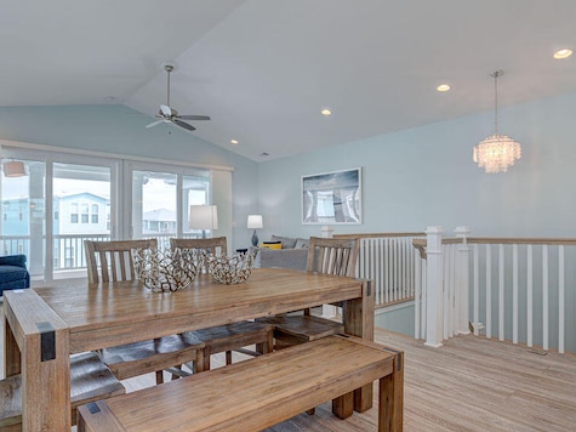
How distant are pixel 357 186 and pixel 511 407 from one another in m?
4.42

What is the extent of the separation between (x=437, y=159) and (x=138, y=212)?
5.09 m

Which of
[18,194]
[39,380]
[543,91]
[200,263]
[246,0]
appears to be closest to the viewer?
[39,380]

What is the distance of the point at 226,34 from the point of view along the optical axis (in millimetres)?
4056

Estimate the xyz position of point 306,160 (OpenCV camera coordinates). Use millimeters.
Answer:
(328, -1062, 7277)

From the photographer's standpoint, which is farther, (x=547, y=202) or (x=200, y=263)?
(x=547, y=202)

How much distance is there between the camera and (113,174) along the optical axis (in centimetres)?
641

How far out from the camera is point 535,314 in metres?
4.54

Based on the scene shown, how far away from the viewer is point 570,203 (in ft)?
14.2

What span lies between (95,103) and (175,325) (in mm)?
5887

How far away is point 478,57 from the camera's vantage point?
384 cm

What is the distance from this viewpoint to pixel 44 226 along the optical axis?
18.6 ft

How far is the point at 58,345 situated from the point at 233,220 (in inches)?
268

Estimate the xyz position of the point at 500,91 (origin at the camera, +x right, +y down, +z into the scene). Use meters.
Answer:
(2.39, -1.41, 4.46)

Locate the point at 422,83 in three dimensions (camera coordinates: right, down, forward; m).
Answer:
(1.54, -1.53, 4.47)

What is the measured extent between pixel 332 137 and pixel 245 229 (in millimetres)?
2925

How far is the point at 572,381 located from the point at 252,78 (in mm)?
4404

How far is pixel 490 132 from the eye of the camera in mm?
4939

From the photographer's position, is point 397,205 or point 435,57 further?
point 397,205

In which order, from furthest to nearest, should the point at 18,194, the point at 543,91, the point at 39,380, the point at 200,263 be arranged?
the point at 18,194 > the point at 543,91 > the point at 200,263 > the point at 39,380

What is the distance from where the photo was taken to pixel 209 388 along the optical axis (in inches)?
57.0

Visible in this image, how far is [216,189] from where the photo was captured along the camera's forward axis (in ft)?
25.0
